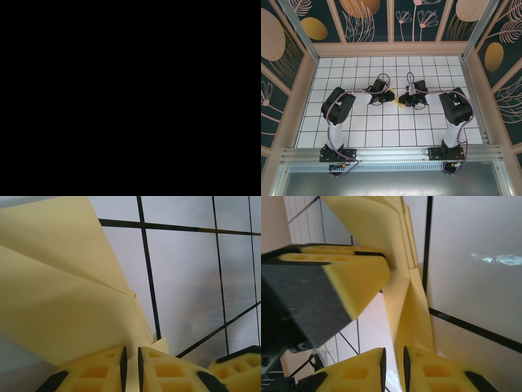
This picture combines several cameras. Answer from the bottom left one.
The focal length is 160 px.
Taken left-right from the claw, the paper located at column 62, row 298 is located 3.3 cm to the left.
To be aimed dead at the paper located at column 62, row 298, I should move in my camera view up.
